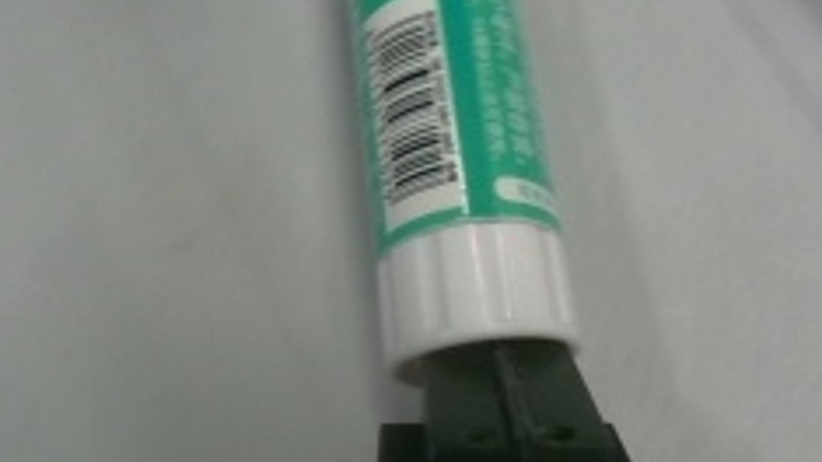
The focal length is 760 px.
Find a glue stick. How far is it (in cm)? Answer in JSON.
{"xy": [473, 278], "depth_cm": 9.0}
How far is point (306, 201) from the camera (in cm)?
12.6
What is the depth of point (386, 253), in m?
0.110
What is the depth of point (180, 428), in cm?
12.0
